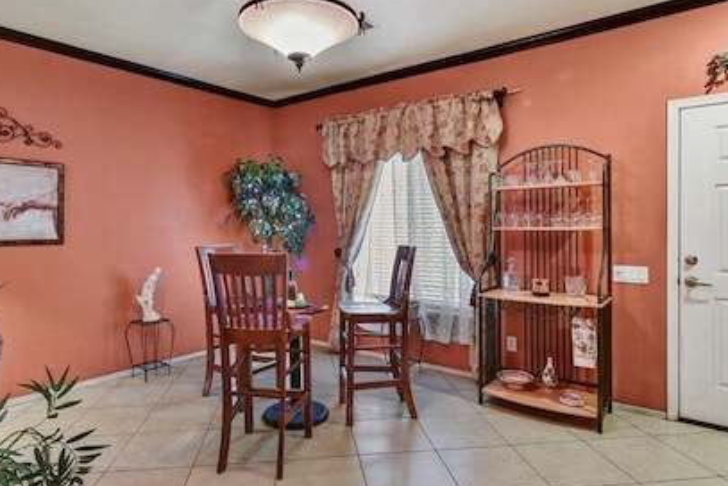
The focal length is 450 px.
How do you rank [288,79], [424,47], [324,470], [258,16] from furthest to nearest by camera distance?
1. [288,79]
2. [424,47]
3. [324,470]
4. [258,16]

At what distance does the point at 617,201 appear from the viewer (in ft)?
10.4

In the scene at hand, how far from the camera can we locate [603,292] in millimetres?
3175

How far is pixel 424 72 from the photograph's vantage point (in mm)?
3979

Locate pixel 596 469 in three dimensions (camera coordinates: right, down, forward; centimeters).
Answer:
(124, 121, 248)

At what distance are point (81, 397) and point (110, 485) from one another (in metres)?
1.45

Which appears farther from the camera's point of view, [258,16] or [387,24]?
[387,24]

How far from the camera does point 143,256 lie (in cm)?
396

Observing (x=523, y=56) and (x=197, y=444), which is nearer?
(x=197, y=444)

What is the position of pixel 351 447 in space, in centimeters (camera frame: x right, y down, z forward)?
(-8, 121, 268)

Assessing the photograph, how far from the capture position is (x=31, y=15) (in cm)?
286

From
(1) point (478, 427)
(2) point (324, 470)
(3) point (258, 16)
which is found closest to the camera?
(3) point (258, 16)

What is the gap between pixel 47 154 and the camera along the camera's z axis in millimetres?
3325

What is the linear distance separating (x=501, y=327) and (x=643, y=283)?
1034 millimetres

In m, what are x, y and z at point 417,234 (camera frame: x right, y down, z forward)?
(0.48, -0.08, 4.17)

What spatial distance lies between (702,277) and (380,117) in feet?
8.92

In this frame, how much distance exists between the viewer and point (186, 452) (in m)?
2.60

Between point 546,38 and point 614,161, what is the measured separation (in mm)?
1050

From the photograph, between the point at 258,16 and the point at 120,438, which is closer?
the point at 258,16

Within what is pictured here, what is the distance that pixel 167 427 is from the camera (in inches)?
114

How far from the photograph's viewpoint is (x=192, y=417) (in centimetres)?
306

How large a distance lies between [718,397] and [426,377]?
1.96 m

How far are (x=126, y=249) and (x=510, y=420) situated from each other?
337cm
